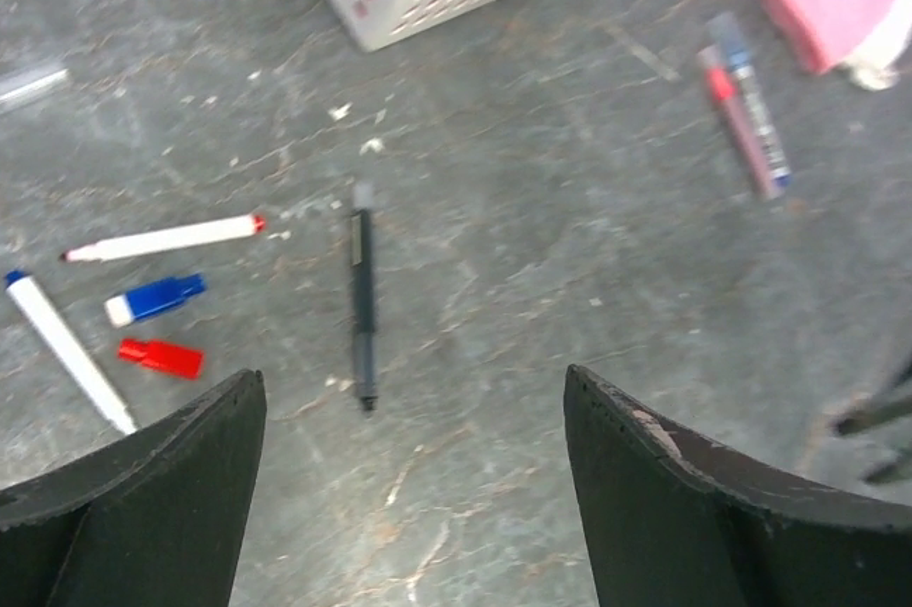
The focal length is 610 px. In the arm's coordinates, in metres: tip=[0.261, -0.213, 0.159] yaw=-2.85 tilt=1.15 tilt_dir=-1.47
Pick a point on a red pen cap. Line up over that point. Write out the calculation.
Red pen cap: at (156, 354)
Going straight down, the gripper lands at: (295, 414)
Offset right in the image ≈ -0.062 m
Offset up in the image ≈ 0.024 m
Image right, in the arm's axes = (cos(yaw), sin(yaw)) = (cos(-2.85), sin(-2.85)) = (-0.958, -0.287)
Image up, in the arm's axes = (-sin(yaw), cos(yaw)) = (0.287, -0.958)
Move = offset right × image right + offset up × image up = -0.062 × (-0.958, -0.287) + 0.024 × (0.287, -0.958) = (0.066, -0.005) m
Goal = tip + move = (0.261, -0.213) + (0.066, -0.005) = (0.327, -0.218) m
Length of the move = √(0.066² + (-0.005)²) = 0.066 m
Lined up already (within 0.02 m)? 0.066 ≥ 0.02, so no
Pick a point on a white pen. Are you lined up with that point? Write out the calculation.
White pen: at (231, 228)
Going straight down, the gripper lands at: (295, 414)
Offset right in the image ≈ -0.034 m
Offset up in the image ≈ 0.084 m
Image right, in the arm's axes = (cos(yaw), sin(yaw)) = (cos(-2.85), sin(-2.85)) = (-0.958, -0.287)
Image up, in the arm's axes = (-sin(yaw), cos(yaw)) = (0.287, -0.958)
Move = offset right × image right + offset up × image up = -0.034 × (-0.958, -0.287) + 0.084 × (0.287, -0.958) = (0.057, -0.071) m
Goal = tip + move = (0.261, -0.213) + (0.057, -0.071) = (0.318, -0.284) m
Length of the move = √(0.057² + (-0.071)²) = 0.091 m
Lined up (within 0.02 m)? 0.091 ≥ 0.02, so no
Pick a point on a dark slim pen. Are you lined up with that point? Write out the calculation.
Dark slim pen: at (364, 191)
Going straight down, the gripper lands at: (295, 414)
Offset right in the image ≈ 0.030 m
Offset up in the image ≈ 0.114 m
Image right, in the arm's axes = (cos(yaw), sin(yaw)) = (cos(-2.85), sin(-2.85)) = (-0.958, -0.287)
Image up, in the arm's axes = (-sin(yaw), cos(yaw)) = (0.287, -0.958)
Move = offset right × image right + offset up × image up = 0.030 × (-0.958, -0.287) + 0.114 × (0.287, -0.958) = (0.004, -0.118) m
Goal = tip + move = (0.261, -0.213) + (0.004, -0.118) = (0.265, -0.331) m
Length of the move = √(0.004² + (-0.118)²) = 0.118 m
Lined up (within 0.02 m)? 0.118 ≥ 0.02, so no
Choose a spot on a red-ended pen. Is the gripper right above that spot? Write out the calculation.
Red-ended pen: at (724, 93)
Going straight down, the gripper lands at: (295, 414)
Offset right in the image ≈ 0.299 m
Offset up in the image ≈ 0.232 m
Image right, in the arm's axes = (cos(yaw), sin(yaw)) = (cos(-2.85), sin(-2.85)) = (-0.958, -0.287)
Image up, in the arm's axes = (-sin(yaw), cos(yaw)) = (0.287, -0.958)
Move = offset right × image right + offset up × image up = 0.299 × (-0.958, -0.287) + 0.232 × (0.287, -0.958) = (-0.220, -0.308) m
Goal = tip + move = (0.261, -0.213) + (-0.220, -0.308) = (0.041, -0.521) m
Length of the move = √((-0.220)² + (-0.308)²) = 0.379 m
Lined up (within 0.02 m)? 0.379 ≥ 0.02, so no
